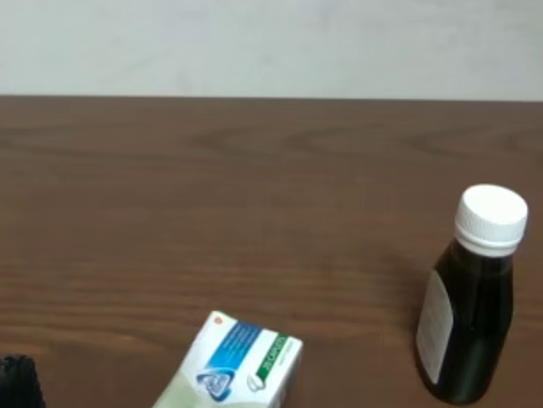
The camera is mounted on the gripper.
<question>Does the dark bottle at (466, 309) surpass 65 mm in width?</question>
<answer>no</answer>
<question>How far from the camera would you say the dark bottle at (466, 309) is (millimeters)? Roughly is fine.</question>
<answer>around 266 mm</answer>
